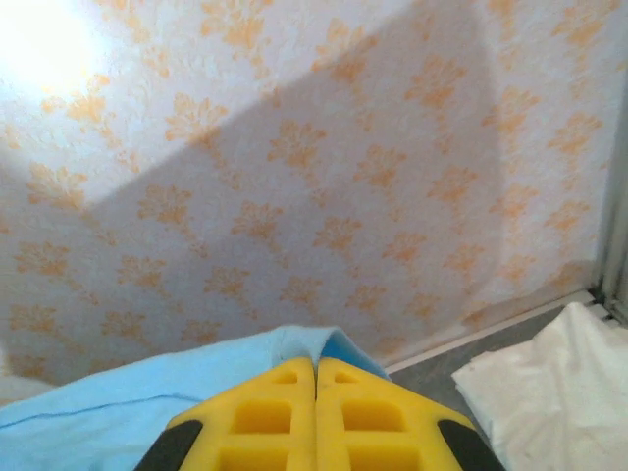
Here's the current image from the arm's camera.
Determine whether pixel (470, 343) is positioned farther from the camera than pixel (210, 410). Yes.
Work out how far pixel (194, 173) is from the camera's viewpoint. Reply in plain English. I'd say 366 mm.
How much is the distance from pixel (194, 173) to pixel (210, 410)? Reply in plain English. Straight line: 327 mm.
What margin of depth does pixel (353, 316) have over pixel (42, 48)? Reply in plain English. 255 mm, approximately.
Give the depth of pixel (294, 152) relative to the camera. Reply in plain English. Depth: 371 mm.
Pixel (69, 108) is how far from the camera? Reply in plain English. Close to 311 mm.
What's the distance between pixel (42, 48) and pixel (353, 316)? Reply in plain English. Around 441 mm.
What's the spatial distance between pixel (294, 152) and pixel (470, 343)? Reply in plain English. Close to 424 mm.
